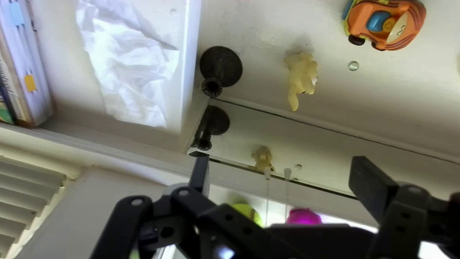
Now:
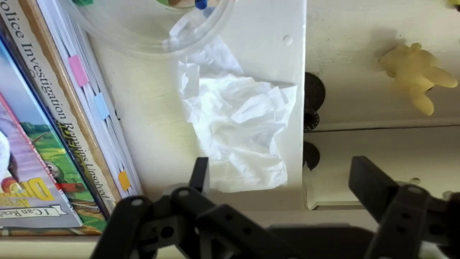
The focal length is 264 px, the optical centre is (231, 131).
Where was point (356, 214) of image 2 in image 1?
[213, 164]
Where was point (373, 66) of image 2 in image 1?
[283, 62]
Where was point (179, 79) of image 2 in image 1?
[76, 13]
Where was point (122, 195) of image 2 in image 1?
[26, 95]
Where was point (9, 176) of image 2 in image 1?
out of view
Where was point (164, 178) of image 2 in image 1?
[70, 94]
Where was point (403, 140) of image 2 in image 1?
[294, 131]
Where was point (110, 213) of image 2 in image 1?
[12, 105]
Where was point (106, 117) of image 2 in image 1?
[19, 24]
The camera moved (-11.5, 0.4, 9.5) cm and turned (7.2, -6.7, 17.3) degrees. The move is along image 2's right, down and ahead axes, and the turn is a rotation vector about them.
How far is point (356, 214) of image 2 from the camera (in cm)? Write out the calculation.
Same point in image 1: (213, 164)
Lens distortion: small
With the camera's turn undone = (213, 164) rotated by (-7.2, 6.7, -17.3) degrees = (259, 197)
Shift in x = 259 - 356 = -97 px
Pixels from centre = 259 - 231 = 28 px
Depth = (focal length · move right - pixels from centre · move ahead) / shift = (264 · (-11.5) - 28 · 9.5) / (-97) = (-3036 - 266) / (-97) = -3302 / (-97) = 34.0 cm
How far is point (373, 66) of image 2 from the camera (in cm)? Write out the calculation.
Same point in image 1: (283, 62)
Lens distortion: small
With the camera's turn undone = (283, 62) rotated by (-7.2, 6.7, -17.3) degrees = (295, 78)
Shift in x = 295 - 373 = -78 px
Pixels from centre = 295 - 231 = 64 px
Depth = (focal length · move right - pixels from centre · move ahead) / shift = (264 · (-11.5) - 64 · 9.5) / (-78) = (-3036 - 608) / (-78) = -3644 / (-78) = 46.7 cm
